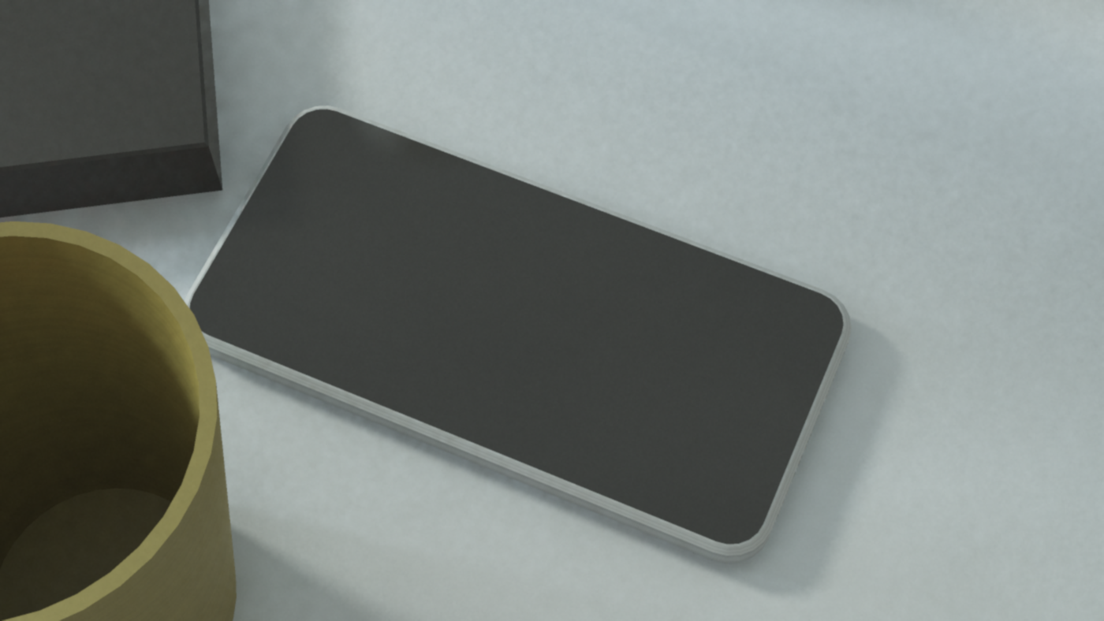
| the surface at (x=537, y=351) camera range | 0.428 meters |
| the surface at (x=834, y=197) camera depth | 0.455 meters |
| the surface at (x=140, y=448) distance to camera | 0.400 meters |
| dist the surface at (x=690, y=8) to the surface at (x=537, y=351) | 0.107 meters |
